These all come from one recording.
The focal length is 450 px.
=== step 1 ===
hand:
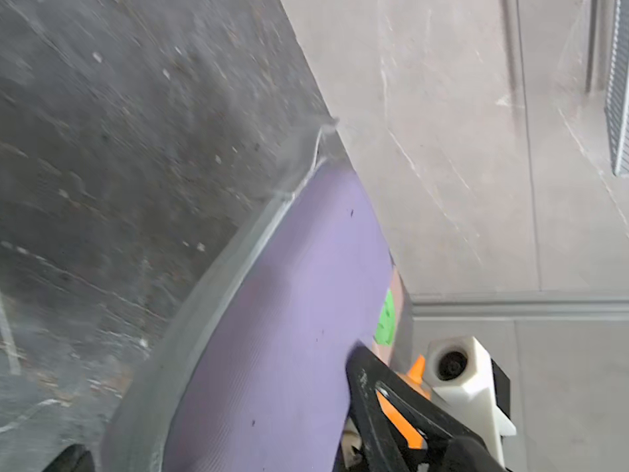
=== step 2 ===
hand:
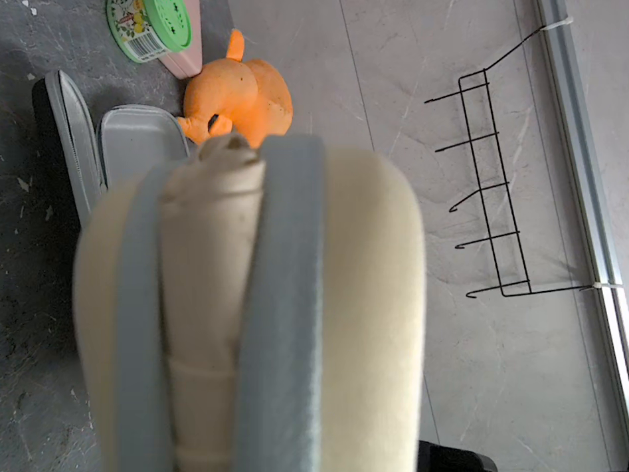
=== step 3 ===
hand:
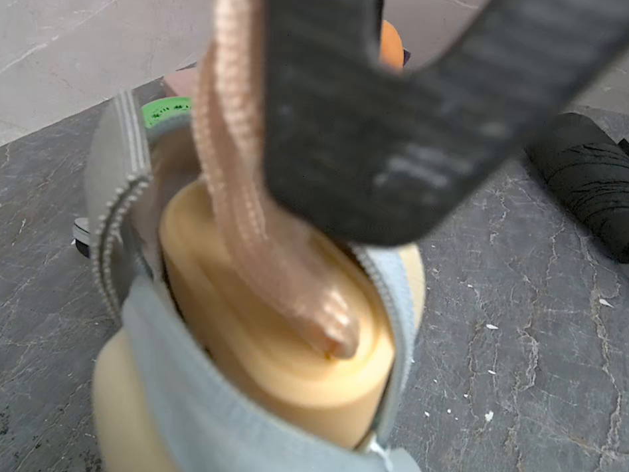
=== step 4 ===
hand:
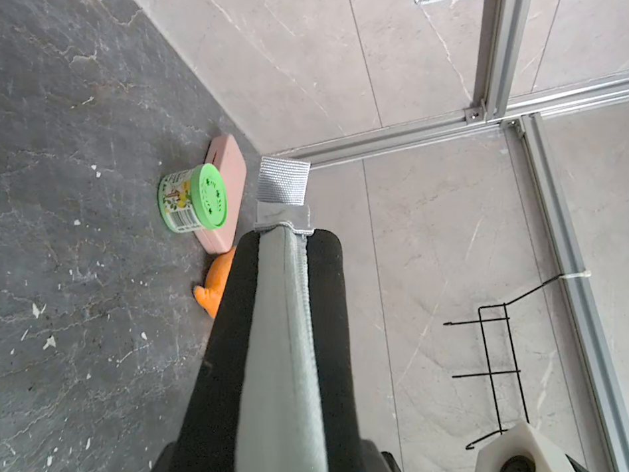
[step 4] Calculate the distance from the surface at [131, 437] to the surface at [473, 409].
About 54.9 cm, straight-line.
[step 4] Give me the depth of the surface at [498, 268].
I'd say 77.8 cm.
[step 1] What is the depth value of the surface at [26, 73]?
The depth is 19.8 cm.
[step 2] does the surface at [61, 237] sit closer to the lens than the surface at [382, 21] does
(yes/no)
yes
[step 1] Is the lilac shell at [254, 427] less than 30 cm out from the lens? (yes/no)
yes
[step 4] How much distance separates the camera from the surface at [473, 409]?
Its depth is about 73.6 cm.
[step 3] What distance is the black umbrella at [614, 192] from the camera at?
35.4 cm, roughly.
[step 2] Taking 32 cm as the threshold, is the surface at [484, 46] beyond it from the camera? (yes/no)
yes
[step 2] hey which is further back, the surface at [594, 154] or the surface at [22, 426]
My answer is the surface at [594, 154].
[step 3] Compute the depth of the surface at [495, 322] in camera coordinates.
The surface at [495, 322] sits about 29.4 cm away.
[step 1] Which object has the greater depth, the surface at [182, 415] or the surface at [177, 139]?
Looks like the surface at [177, 139].
